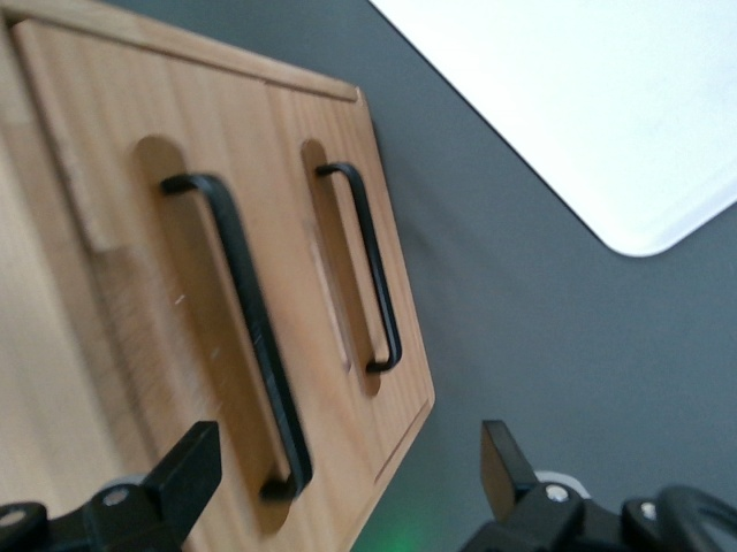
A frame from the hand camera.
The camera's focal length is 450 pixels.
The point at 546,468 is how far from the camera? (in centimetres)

45.6 centimetres.

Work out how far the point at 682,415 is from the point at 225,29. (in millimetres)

601 millimetres.

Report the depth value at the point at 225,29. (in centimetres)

48.8 centimetres.

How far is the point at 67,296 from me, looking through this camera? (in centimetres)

16.4 centimetres.

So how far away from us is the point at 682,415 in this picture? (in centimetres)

38.9 centimetres.

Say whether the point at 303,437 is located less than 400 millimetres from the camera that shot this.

Yep.

